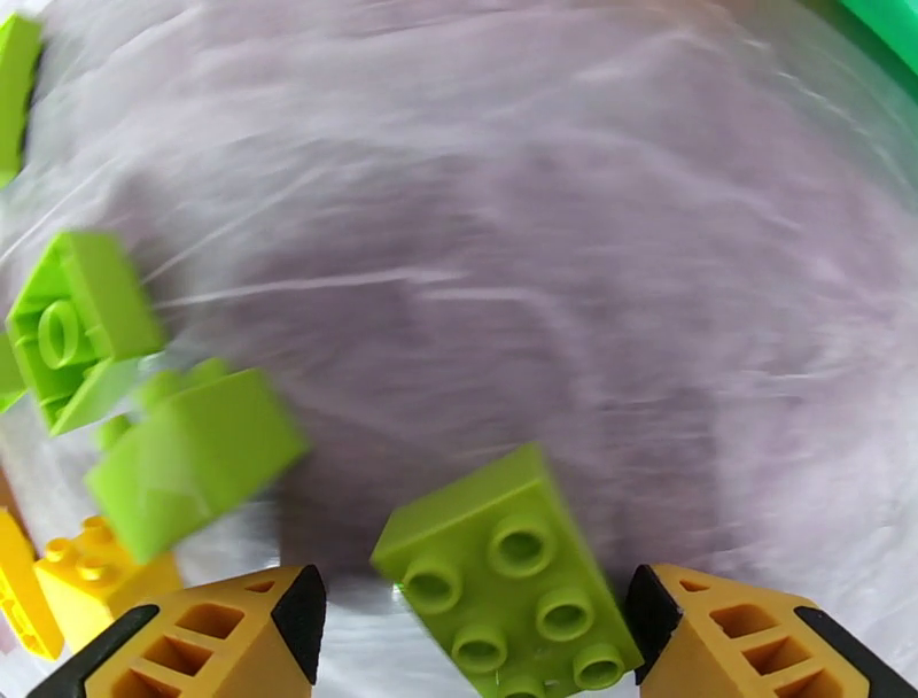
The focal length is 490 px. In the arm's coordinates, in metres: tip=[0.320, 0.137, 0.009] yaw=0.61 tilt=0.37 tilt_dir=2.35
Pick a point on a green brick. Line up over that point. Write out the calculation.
Green brick: at (489, 558)
Going straight down, the gripper lands at: (482, 592)
Offset right in the picture ≈ 0.002 m
Offset up in the picture ≈ 0.019 m
Picture right, in the arm's axes = (cos(yaw), sin(yaw)) = (cos(0.61), sin(0.61)) = (0.820, 0.573)
Picture up, in the arm's axes = (-sin(yaw), cos(yaw)) = (-0.573, 0.820)
Move = offset right × picture right + offset up × picture up = 0.002 × (0.820, 0.573) + 0.019 × (-0.573, 0.820) = (-0.009, 0.017) m
New position = tip + move = (0.320, 0.137) + (-0.009, 0.017) = (0.311, 0.154) m
Distance to move = √((-0.009)² + 0.017²) = 0.019 m
Lined up to begin with (within 0.02 m)? 0.019 < 0.02, so yes
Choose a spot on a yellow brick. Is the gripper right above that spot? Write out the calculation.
Yellow brick: at (96, 571)
Going straight down, the gripper lands at: (482, 592)
Offset right in the picture ≈ -0.083 m
Offset up in the picture ≈ 0.003 m
Picture right, in the arm's axes = (cos(yaw), sin(yaw)) = (cos(0.61), sin(0.61)) = (0.820, 0.573)
Picture up, in the arm's axes = (-sin(yaw), cos(yaw)) = (-0.573, 0.820)
Move = offset right × picture right + offset up × picture up = -0.083 × (0.820, 0.573) + 0.003 × (-0.573, 0.820) = (-0.070, -0.045) m
New position = tip + move = (0.320, 0.137) + (-0.070, -0.045) = (0.250, 0.092) m
Distance to move = √((-0.070)² + (-0.045)²) = 0.083 m
Lined up (within 0.02 m)? 0.083 ≥ 0.02, so no
